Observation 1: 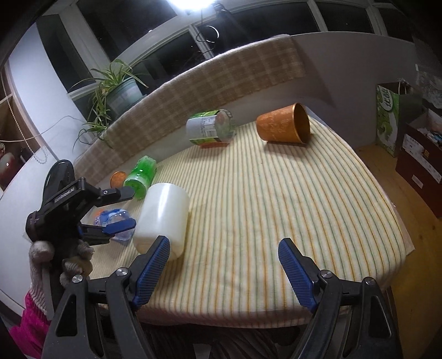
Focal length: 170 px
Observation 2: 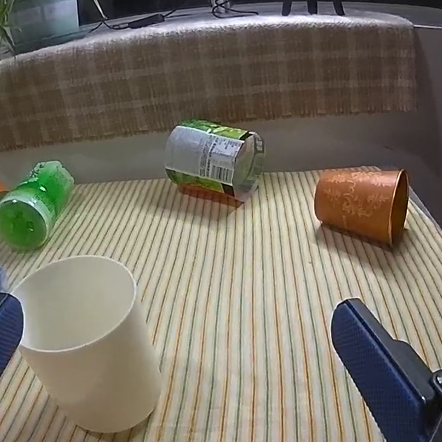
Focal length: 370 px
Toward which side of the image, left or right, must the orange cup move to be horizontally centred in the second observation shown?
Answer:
Left.
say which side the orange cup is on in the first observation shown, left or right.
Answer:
Right.
